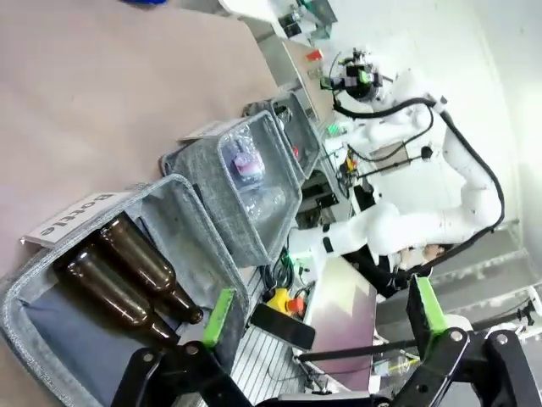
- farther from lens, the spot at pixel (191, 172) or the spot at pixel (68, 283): the spot at pixel (191, 172)
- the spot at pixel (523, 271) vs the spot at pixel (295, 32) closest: the spot at pixel (295, 32)
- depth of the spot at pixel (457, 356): 7.3 cm
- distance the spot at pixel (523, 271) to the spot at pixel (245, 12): 394.0 cm
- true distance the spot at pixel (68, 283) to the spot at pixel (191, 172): 23.5 cm
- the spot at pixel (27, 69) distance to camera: 26.6 cm
